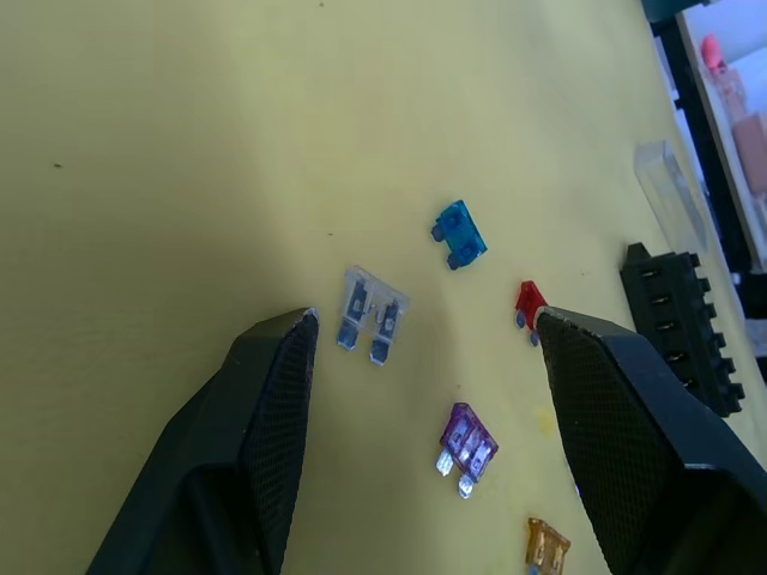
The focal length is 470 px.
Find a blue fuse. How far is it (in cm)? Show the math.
Pixel: (459, 236)
Edges: (443, 210), (471, 263)
Size in the image = sqrt((471 - 443)**2 + (263 - 210)**2) = 60 px
Physical size ~ 1.7 cm
Distance from the camera = focal length * physical size / size in the image = 470 * 1.7 / 60 = 13.3 cm
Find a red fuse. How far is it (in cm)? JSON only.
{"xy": [525, 300], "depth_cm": 16.5}
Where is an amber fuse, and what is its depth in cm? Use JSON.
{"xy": [547, 546], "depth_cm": 13.5}
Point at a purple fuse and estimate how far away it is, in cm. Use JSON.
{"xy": [464, 440], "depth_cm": 12.1}
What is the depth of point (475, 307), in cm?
14.4
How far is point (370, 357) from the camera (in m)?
0.11
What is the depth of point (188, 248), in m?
0.09
